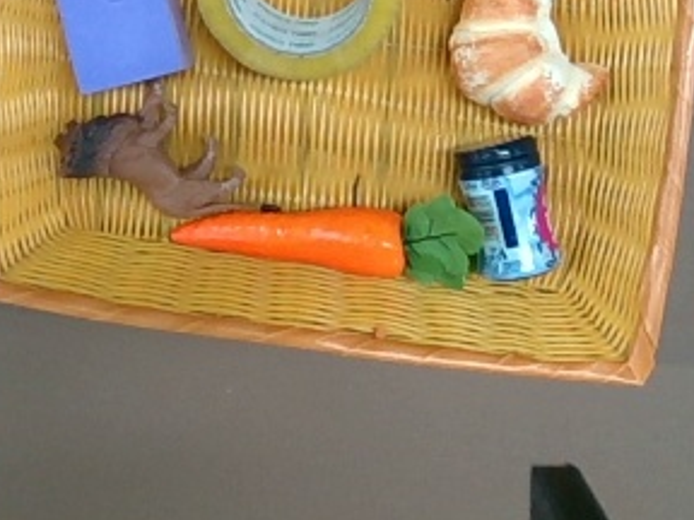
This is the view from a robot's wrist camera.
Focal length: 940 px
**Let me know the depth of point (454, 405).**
61.0 centimetres.

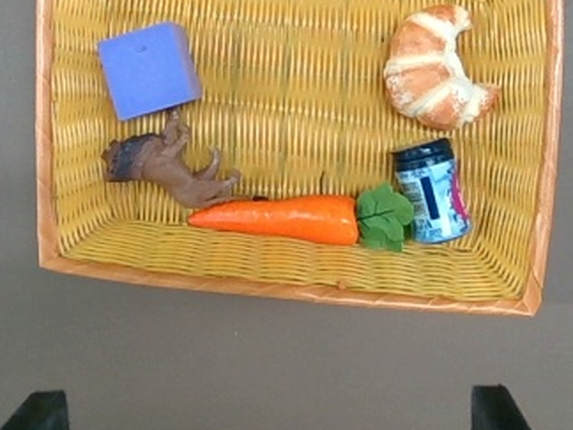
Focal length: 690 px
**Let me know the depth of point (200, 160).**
58.2 centimetres.

